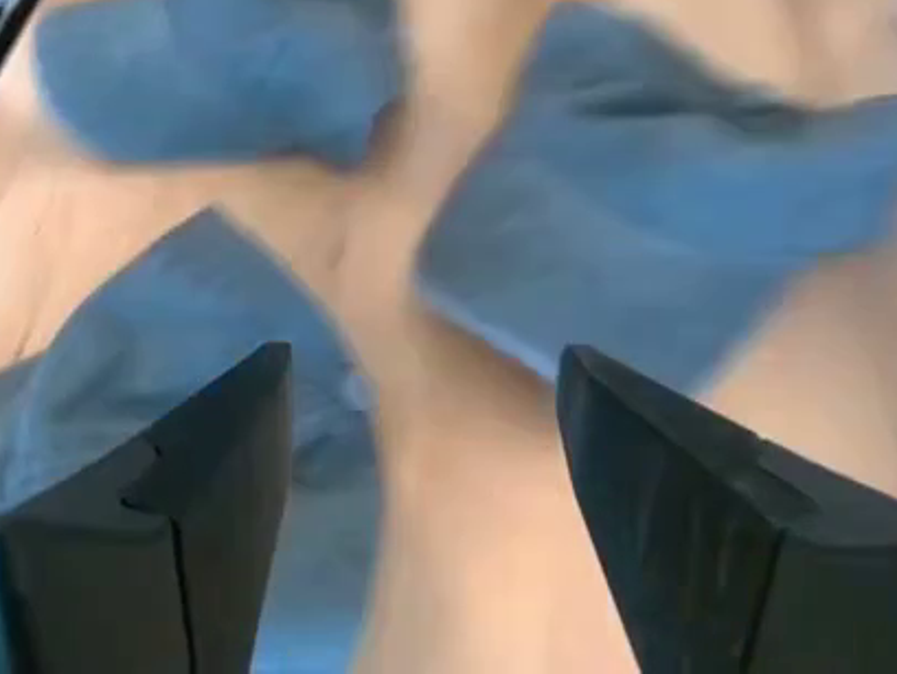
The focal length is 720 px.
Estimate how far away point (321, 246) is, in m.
0.354
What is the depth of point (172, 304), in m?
0.268
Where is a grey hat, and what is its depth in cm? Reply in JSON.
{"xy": [233, 62], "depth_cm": 35.8}
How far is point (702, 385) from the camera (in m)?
0.296
